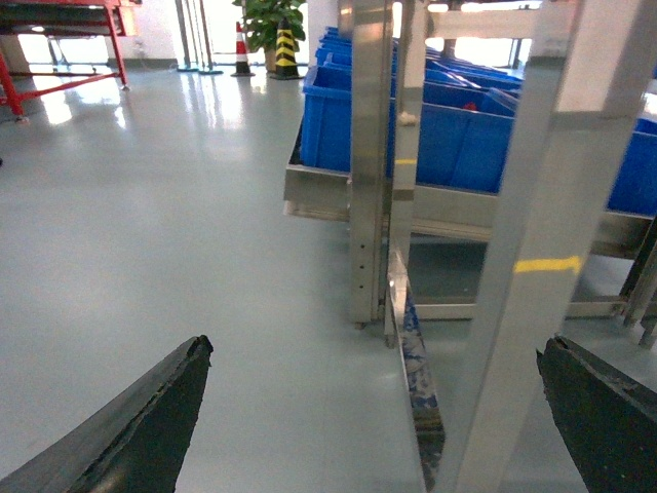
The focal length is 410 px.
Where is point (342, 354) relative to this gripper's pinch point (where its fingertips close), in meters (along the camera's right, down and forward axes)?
(0.006, 0.190, 0.788)

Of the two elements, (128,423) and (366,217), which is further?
(366,217)

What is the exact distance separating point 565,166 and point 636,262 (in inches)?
35.58

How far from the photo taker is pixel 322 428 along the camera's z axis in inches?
28.79

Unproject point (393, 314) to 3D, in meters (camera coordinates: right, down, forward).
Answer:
(0.101, 0.101, 0.715)

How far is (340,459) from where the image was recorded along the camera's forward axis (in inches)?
26.93

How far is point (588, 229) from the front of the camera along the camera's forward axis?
209 millimetres

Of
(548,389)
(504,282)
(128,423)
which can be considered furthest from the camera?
(504,282)

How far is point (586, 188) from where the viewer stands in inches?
7.87

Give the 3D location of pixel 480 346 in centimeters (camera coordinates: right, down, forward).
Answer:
(9.4, 5.8, 26.5)

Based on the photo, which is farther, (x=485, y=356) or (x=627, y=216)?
(x=627, y=216)

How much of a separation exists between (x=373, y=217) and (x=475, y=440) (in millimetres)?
548

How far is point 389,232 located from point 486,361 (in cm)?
52.8

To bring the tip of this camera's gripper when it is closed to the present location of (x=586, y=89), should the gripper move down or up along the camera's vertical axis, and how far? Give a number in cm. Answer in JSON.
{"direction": "up", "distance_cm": 9.5}

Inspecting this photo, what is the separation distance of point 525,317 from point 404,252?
1.793ft

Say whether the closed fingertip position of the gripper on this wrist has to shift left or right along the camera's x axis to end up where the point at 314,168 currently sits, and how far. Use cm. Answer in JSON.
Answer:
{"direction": "left", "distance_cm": 5.0}

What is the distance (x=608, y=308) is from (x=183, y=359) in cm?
109.4

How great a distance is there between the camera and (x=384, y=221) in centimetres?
83.2

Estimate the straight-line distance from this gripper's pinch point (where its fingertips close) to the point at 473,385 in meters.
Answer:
0.207

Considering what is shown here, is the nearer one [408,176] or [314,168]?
[408,176]

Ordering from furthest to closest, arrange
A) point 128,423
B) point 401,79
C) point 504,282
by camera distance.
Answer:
point 401,79 → point 504,282 → point 128,423

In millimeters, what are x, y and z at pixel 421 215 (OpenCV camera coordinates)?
(182, -87, 870)

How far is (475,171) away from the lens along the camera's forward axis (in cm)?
86.9

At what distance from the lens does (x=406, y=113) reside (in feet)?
2.124

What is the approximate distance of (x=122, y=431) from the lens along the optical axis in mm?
71

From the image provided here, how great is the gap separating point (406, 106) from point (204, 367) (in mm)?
617

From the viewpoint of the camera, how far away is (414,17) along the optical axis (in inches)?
22.88
